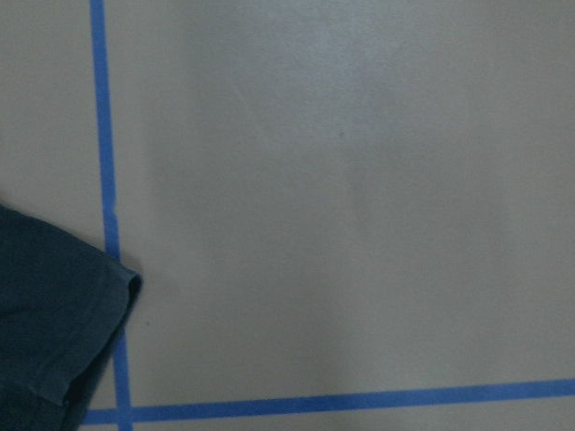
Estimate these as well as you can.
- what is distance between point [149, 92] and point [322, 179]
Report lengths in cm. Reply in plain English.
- 13.1 centimetres or so.
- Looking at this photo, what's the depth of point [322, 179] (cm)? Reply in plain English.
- The camera is 28.0 centimetres from point [322, 179].
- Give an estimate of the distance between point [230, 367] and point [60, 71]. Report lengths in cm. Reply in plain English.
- It comes to 23.2 centimetres.
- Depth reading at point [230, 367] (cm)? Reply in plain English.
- 27.9 centimetres, roughly.
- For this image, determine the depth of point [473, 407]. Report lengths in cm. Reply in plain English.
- Approximately 26.2 centimetres.
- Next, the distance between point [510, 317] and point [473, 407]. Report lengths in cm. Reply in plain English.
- approx 5.9 centimetres
